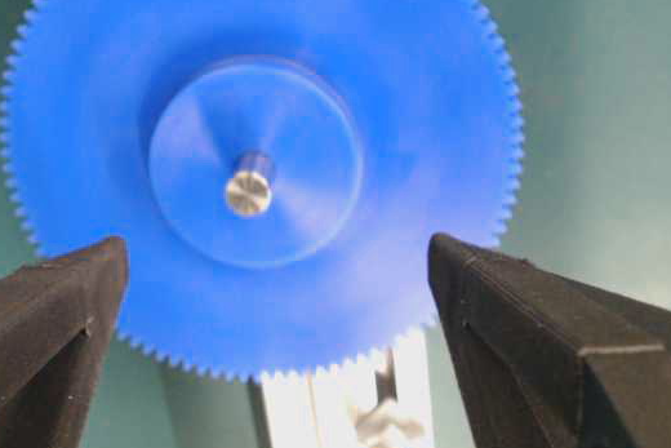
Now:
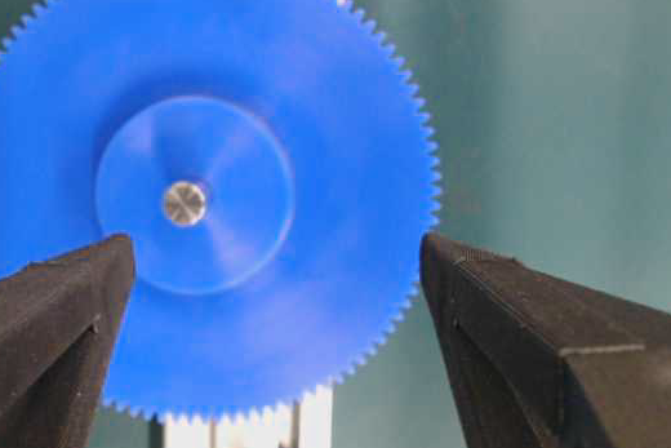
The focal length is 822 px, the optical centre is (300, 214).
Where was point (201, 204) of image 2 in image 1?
[266, 190]
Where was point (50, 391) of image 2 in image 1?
on the gripper
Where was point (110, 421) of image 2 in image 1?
hidden
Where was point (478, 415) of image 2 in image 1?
on the gripper
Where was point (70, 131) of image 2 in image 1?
[112, 109]
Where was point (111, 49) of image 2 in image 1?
[143, 16]
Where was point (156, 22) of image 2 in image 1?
out of view
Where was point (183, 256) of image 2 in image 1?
[252, 233]
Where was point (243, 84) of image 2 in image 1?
[295, 40]
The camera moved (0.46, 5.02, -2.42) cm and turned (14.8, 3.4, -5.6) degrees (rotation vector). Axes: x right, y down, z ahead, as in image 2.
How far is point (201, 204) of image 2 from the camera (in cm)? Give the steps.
Same point in image 1: (266, 190)
Lens distortion: small
Corrected for the turn = (266, 190) rotated by (-14.8, -3.4, 5.6) degrees = (207, 400)
Shift in y = 400 - 204 = 196 px
Pixels from centre = 400 - 214 = 186 px
Depth = (focal length * move down - pixels from centre * move ahead) / shift = (822 * 5.02 - 186 * (-2.42)) / 196 = (4126.44 - (-450.12)) / 196 = 4576.56 / 196 = 23.3 cm
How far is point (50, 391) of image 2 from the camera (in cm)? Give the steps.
Same point in image 1: it moves with the camera, so can't triangulate
Estimated depth: about 13.4 cm
